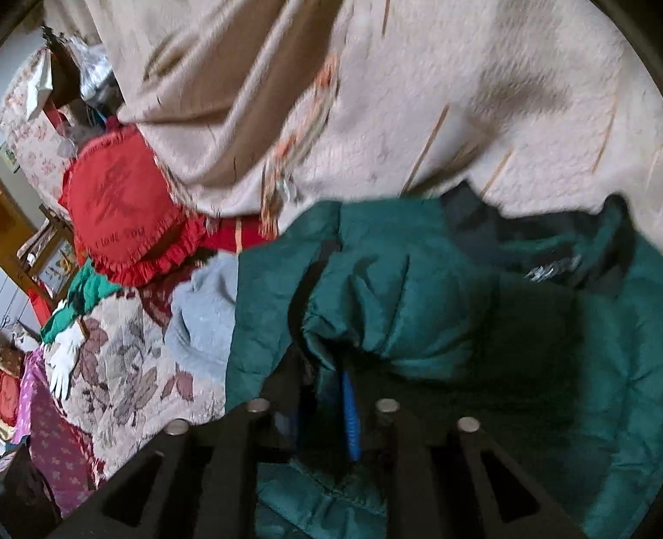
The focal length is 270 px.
(1) Would you say the spot at <413, 338> or the spot at <204, 498> is farther from the camera?
Solution: the spot at <413, 338>
(2) The spot at <124, 246> is how far from the camera (mm)? Roughly is fine.
Solution: I'd say 366 mm.
(3) How far do you reckon the spot at <204, 498> is from the spot at <466, 231> (mm)? Roughly is fine.
Solution: Straight line: 174 mm.
(4) I want to know how far the spot at <466, 231> is from the camera. [mm] Roughly is fine.
Solution: About 148 mm.
(5) If you measured from the camera, would the spot at <313, 71> or the spot at <201, 225> be closer?
Solution: I'd say the spot at <313, 71>.
(6) How far is the spot at <313, 71> away from the spot at <515, 220> (mm)? Roughly is fine.
Solution: Somewhere around 234 mm.
(7) What's the camera's distance to the spot at <515, 220> (mm)? Roughly is fine.
Solution: Somewhere near 146 mm.
(8) How much is the distance from the spot at <413, 338> to the spot at <124, 246> (mm)? Roughly is fine.
Solution: Around 485 mm, point to point.
